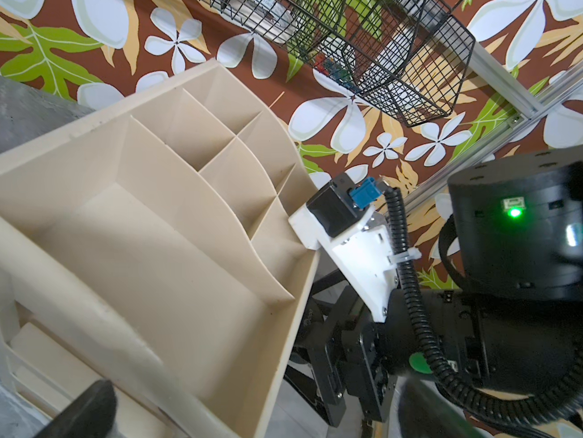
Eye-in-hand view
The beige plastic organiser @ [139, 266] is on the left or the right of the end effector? I'd say left.
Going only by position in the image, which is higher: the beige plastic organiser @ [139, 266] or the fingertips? In the image, the beige plastic organiser @ [139, 266] appears higher than the fingertips.
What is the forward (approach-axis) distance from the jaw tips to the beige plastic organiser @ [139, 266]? About 3.4 in.
